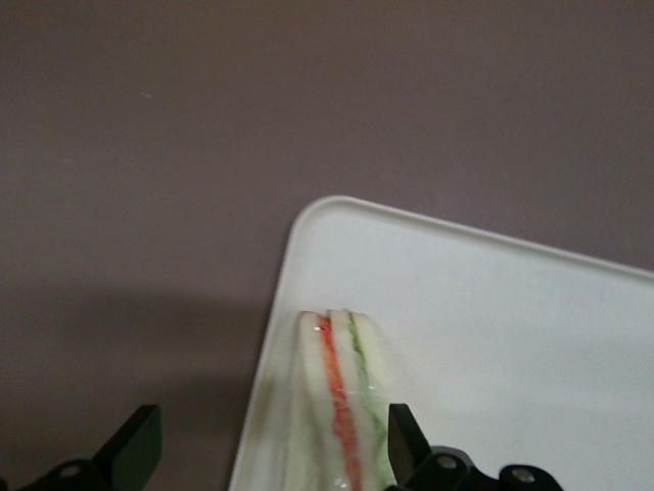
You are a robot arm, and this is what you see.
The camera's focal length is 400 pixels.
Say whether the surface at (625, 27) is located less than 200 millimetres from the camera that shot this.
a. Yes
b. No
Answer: b
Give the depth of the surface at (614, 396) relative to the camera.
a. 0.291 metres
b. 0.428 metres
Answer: a
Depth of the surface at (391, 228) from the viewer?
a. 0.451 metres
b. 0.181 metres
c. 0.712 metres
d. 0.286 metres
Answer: d
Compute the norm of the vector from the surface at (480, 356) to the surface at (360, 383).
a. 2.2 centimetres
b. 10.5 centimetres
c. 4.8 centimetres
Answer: b
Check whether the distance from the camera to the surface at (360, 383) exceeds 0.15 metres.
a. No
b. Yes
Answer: b
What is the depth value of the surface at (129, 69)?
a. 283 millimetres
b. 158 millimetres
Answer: a
